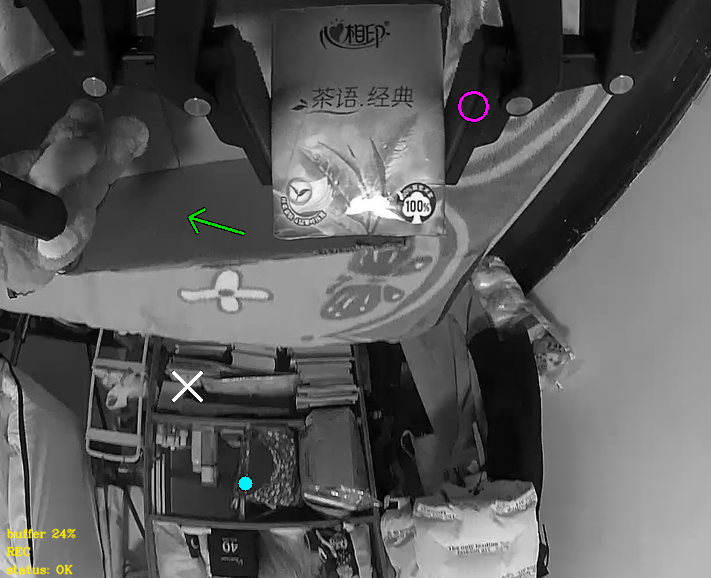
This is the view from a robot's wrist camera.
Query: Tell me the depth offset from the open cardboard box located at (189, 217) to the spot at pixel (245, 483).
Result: 0.688 meters.
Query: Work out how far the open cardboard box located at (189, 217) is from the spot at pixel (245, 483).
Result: 0.947 meters.
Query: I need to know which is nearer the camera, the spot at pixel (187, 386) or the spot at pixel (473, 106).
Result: The spot at pixel (473, 106).
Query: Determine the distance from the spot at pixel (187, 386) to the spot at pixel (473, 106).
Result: 1.238 meters.
